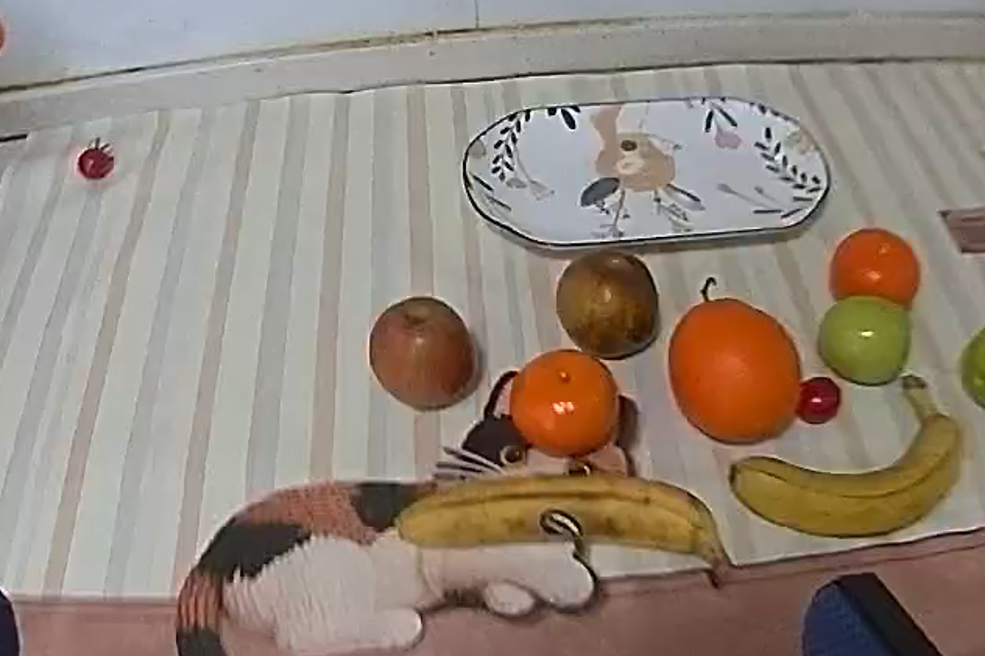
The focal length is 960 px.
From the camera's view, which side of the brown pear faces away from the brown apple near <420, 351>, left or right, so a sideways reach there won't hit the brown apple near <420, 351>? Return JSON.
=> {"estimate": "right"}
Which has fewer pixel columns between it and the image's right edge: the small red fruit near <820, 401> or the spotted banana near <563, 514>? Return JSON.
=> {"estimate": "the small red fruit"}
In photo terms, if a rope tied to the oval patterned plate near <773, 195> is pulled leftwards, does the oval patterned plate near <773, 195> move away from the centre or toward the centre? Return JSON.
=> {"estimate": "toward the centre"}
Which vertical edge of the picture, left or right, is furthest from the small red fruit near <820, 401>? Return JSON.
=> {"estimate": "left"}
